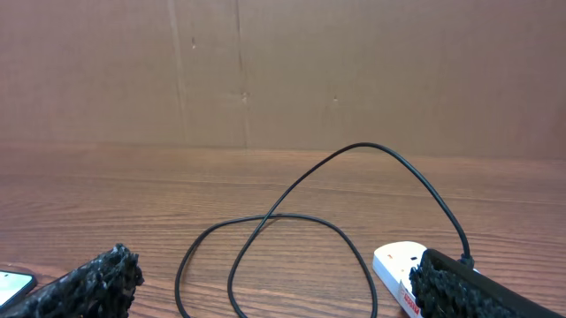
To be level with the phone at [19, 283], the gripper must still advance 15.3 cm.
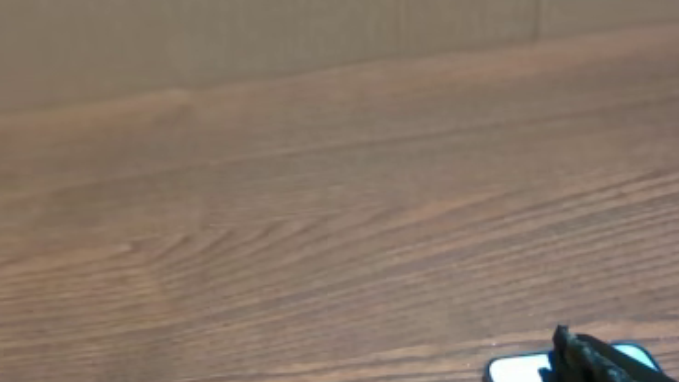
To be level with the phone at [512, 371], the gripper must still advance 13.1 cm.
